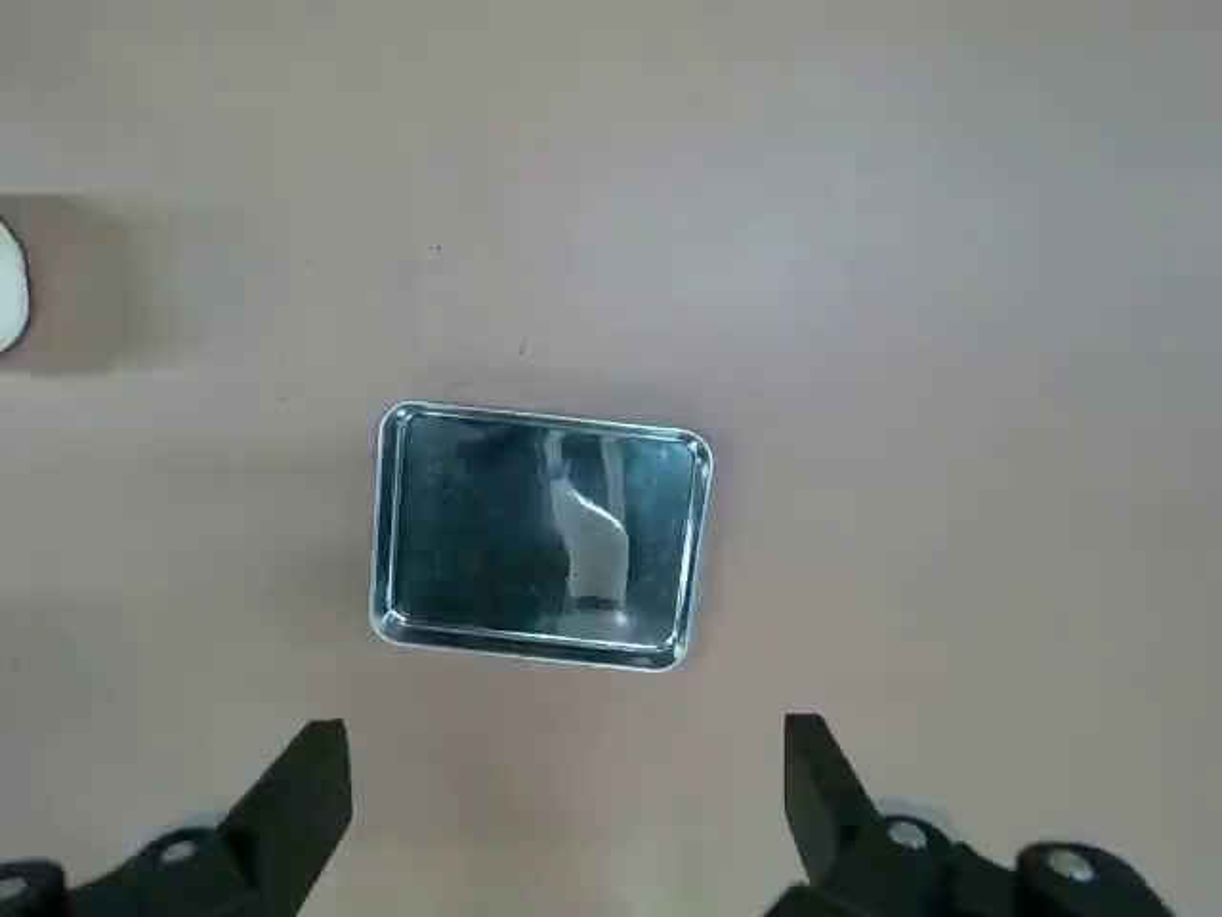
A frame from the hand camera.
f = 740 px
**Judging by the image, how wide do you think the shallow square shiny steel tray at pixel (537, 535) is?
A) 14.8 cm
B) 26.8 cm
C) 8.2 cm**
B

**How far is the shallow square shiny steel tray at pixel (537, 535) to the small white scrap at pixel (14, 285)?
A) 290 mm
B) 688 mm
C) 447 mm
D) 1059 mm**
C

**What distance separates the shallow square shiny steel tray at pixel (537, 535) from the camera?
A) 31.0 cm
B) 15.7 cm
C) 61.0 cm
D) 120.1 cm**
C

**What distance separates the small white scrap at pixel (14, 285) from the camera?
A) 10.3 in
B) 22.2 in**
B

